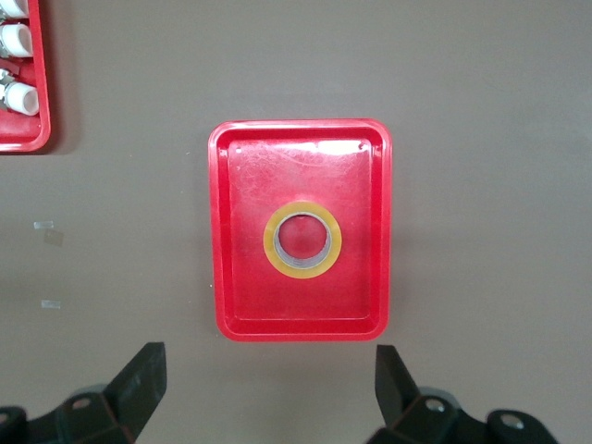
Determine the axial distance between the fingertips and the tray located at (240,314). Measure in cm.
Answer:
40.0 centimetres
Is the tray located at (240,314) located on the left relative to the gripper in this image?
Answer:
Yes
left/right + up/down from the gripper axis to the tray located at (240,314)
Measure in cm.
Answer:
7.8 centimetres left, then 13.5 centimetres down
